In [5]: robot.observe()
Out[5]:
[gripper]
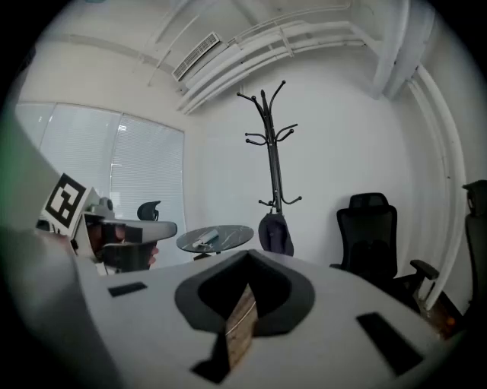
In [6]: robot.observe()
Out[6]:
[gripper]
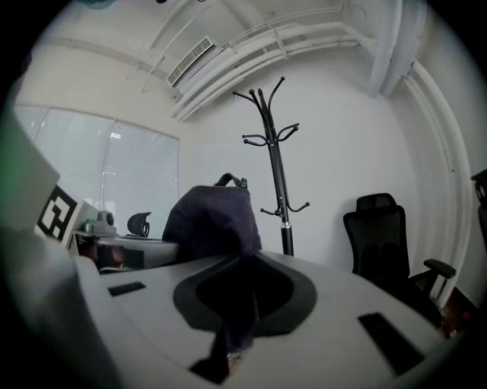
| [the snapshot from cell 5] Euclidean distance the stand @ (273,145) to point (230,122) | 138 cm |
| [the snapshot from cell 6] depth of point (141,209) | 125 cm |
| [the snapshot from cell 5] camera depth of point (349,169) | 82 cm |
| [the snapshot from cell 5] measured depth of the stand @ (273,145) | 56 cm |
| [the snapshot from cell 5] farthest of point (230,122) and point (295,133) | Point (230,122) |
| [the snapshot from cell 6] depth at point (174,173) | 168 cm |
